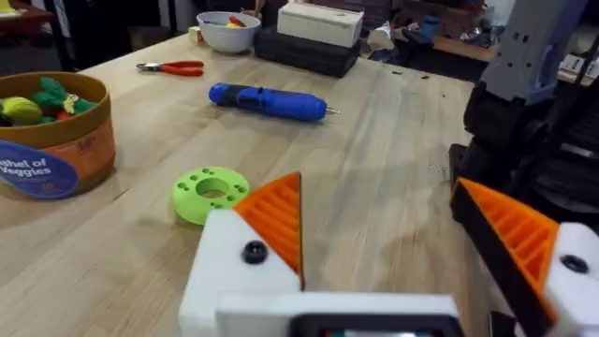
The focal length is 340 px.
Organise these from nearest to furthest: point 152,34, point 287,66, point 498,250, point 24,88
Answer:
point 498,250
point 24,88
point 287,66
point 152,34

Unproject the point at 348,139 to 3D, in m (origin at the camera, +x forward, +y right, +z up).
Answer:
(0.568, 0.086, 0.055)

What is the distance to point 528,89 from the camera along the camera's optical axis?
1.191 ft

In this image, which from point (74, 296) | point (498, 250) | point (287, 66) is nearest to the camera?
point (498, 250)

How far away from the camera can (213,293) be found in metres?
0.116

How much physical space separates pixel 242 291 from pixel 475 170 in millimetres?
426

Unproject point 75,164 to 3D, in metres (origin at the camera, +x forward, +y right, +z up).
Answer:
(0.363, -0.236, 0.008)

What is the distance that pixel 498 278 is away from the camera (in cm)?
18.2

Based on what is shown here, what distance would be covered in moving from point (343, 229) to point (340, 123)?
268 millimetres

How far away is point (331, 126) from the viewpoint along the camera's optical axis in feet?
1.950

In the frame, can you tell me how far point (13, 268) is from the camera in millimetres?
306

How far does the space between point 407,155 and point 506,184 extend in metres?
0.146

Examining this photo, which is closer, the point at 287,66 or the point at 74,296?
the point at 74,296

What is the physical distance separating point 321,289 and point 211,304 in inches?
9.01

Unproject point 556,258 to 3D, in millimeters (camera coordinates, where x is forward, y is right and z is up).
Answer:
(141, 108, -36)

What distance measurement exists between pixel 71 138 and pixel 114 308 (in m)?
0.177

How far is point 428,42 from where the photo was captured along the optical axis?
1.624 m

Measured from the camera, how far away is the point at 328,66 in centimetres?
78.1

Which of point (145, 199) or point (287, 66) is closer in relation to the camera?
point (145, 199)

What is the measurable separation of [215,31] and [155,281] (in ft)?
2.083

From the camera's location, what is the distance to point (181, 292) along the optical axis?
30.6cm

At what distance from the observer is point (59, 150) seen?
0.342 meters

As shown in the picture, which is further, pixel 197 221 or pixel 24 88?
pixel 24 88
